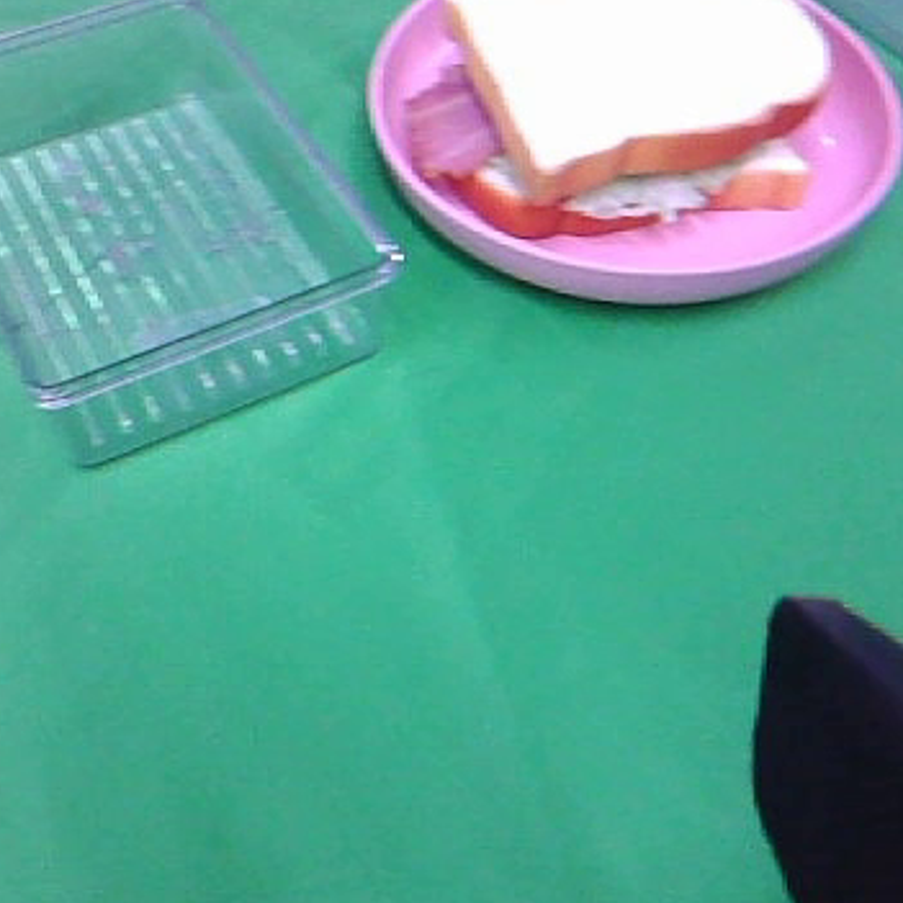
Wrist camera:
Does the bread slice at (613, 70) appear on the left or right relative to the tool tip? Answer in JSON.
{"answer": "right"}
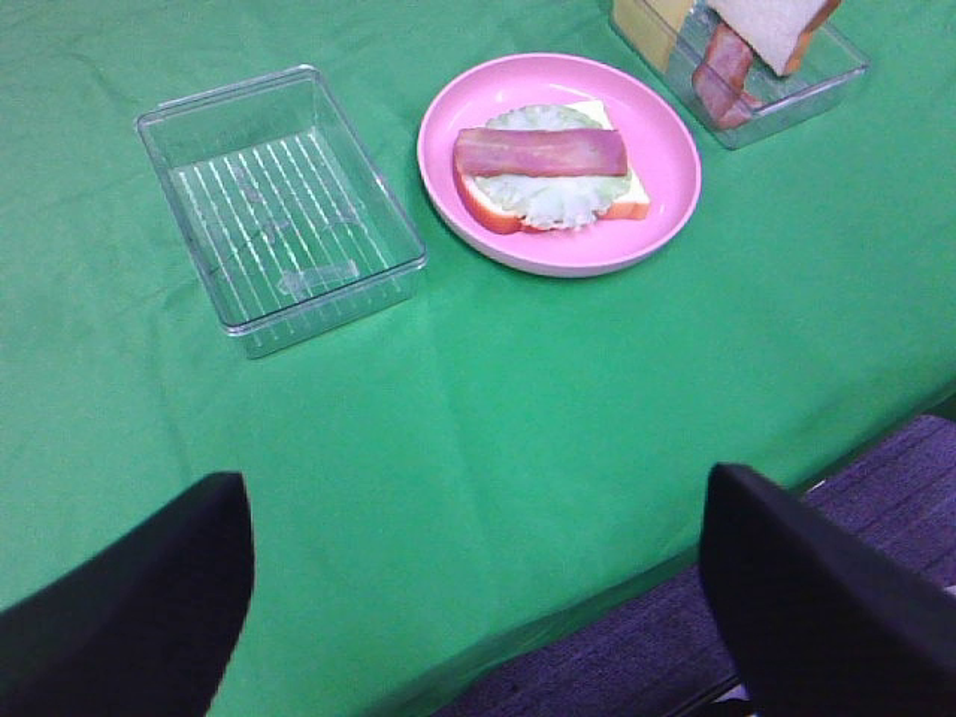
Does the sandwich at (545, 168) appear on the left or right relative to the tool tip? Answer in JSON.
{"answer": "right"}
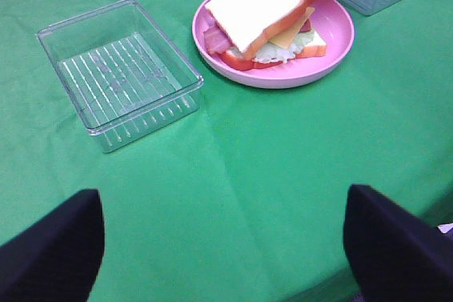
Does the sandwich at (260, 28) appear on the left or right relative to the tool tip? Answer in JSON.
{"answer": "right"}
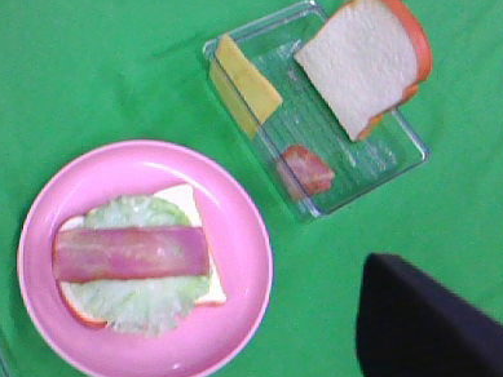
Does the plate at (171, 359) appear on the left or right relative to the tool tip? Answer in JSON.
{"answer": "right"}
